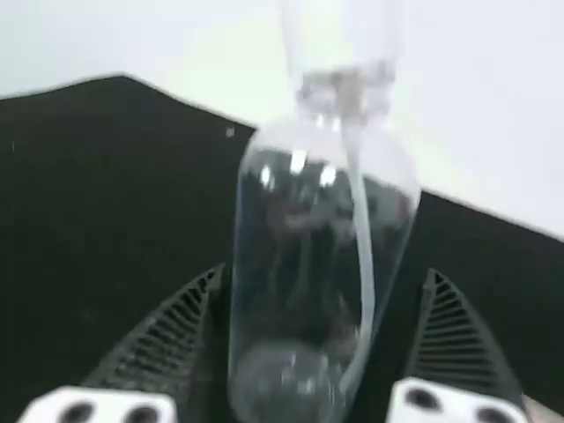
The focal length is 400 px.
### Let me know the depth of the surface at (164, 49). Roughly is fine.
35 centimeters.

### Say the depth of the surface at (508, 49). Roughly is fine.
24 centimeters.

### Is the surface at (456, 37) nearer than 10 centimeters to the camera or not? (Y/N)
N.

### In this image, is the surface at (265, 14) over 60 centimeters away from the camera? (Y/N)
N.

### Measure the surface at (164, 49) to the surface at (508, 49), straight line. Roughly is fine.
27 centimeters.

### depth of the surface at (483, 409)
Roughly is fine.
7 centimeters.

